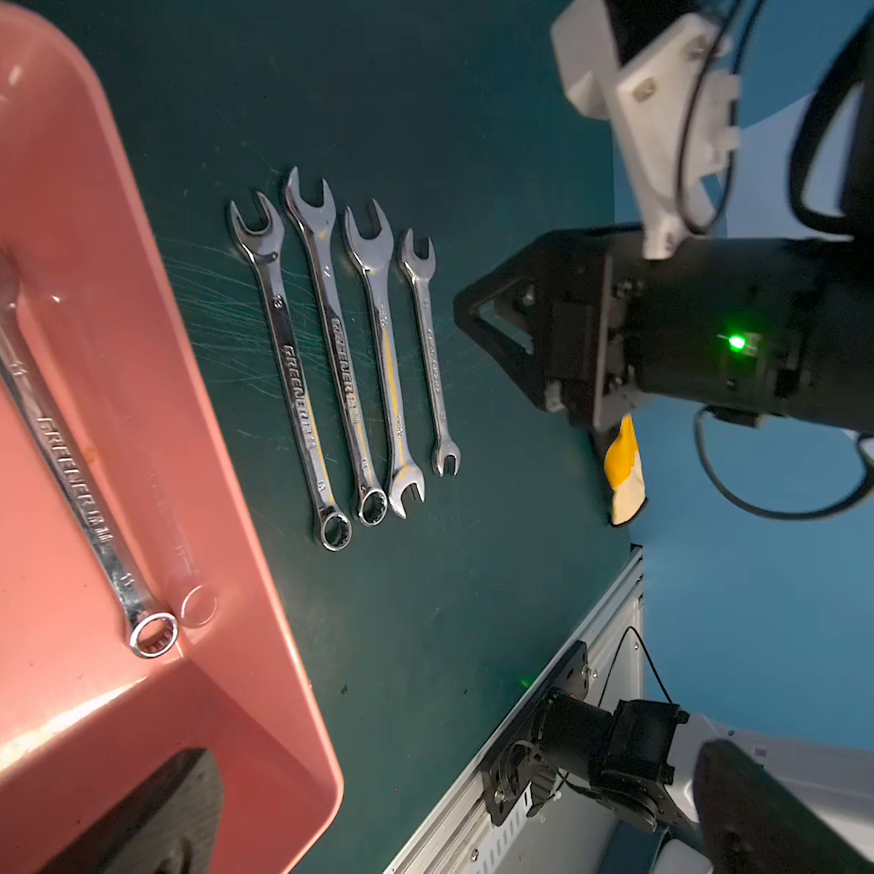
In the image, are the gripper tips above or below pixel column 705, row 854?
above
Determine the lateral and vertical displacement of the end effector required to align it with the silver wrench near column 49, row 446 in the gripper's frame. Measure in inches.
5.7 to the left, 0.5 up
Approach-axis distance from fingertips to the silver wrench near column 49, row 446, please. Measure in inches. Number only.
3.6
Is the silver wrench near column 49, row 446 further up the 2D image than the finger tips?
yes
